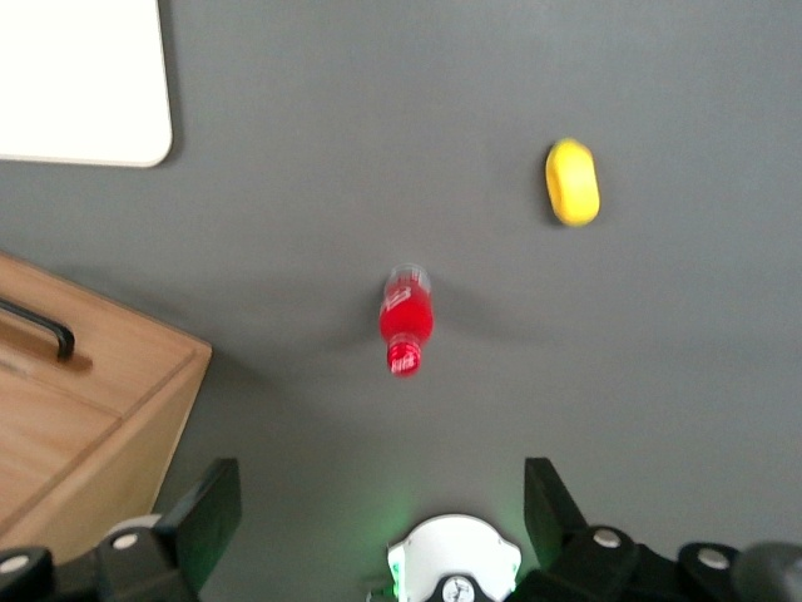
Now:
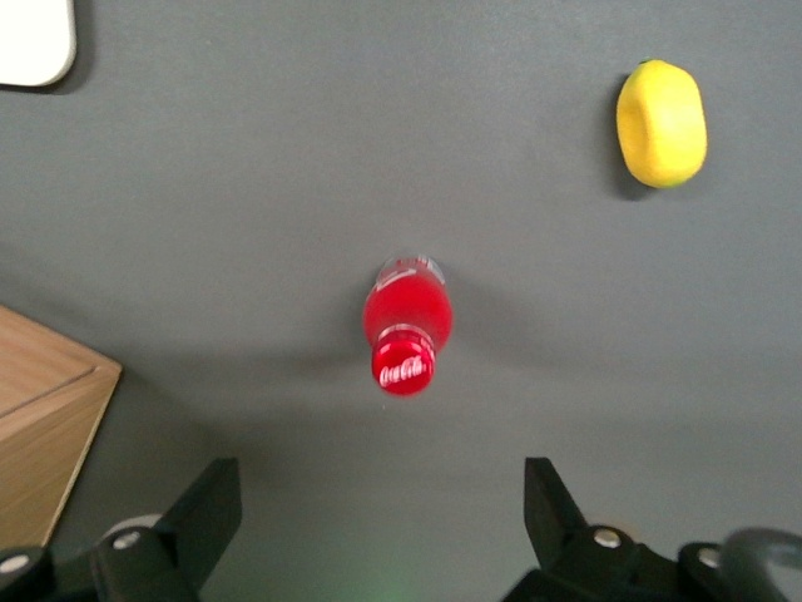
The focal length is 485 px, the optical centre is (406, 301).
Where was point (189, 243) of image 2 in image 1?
[255, 265]
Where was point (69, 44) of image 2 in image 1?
[168, 136]
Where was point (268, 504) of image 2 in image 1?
[315, 435]
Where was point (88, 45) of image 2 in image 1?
[180, 135]
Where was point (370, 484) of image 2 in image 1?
[383, 420]
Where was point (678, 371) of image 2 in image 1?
[592, 341]
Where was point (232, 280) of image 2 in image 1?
[285, 288]
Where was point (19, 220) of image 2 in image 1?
[137, 252]
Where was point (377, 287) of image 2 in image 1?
[387, 303]
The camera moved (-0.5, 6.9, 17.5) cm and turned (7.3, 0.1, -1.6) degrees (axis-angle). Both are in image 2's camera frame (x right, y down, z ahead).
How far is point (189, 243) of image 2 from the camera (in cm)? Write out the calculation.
Match in image 1: (255, 265)
Lens distortion: small
With the camera's turn undone = (255, 265) rotated by (-7.3, -0.1, 1.6) degrees = (255, 323)
Shift in y = 323 - 243 = 80 px
Pixels from centre = 323 - 301 = 22 px
Depth = (focal length * move down - pixels from centre * move ahead) / shift = (485 * 6.9 - 22 * 17.5) / 80 = (3346.5 - 385) / 80 = 2961.5 / 80 = 37.0 cm
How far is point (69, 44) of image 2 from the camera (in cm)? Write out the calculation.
Match in image 1: (168, 136)
Lens distortion: small
With the camera's turn undone = (168, 136) rotated by (-7.3, -0.1, 1.6) degrees = (179, 196)
Shift in y = 196 - 44 = 152 px
Pixels from centre = 196 - 301 = -105 px
Depth = (focal length * move down - pixels from centre * move ahead) / shift = (485 * 6.9 - (-105) * 17.5) / 152 = (3346.5 - (-1837.5)) / 152 = 5184 / 152 = 34.1 cm
